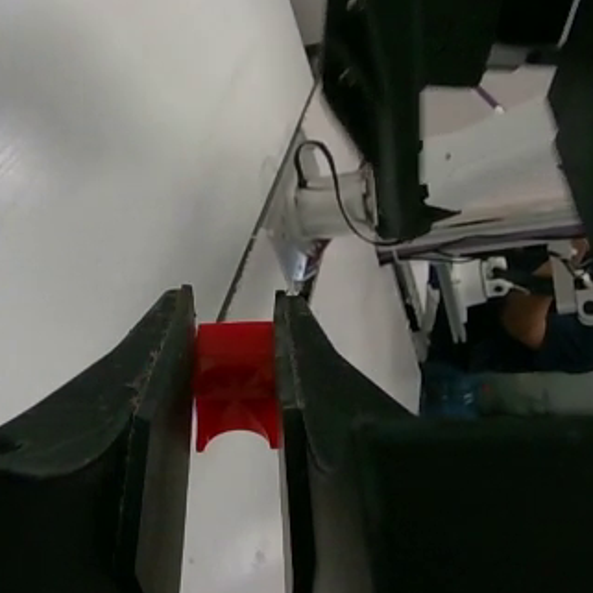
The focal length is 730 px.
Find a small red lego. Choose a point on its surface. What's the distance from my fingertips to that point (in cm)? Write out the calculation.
Where the fingertips would meet: at (234, 312), depth ~ 14.9 cm
Small red lego: at (237, 377), depth ~ 13.9 cm
Forward = object depth - fingertip depth = 13.9 - 14.9 = -1.0 cm
Right of the fingertips ~ 0.1 cm
Down from the fingertips ~ 1.1 cm
Distance = sqrt(forward**2 + right**2 + down**2) = sqrt((-1.0)**2 + 0.1**2 + 1.1**2) = 1.5 cm
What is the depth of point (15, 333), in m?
0.351
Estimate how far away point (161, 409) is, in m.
0.104
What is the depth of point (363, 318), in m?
0.986
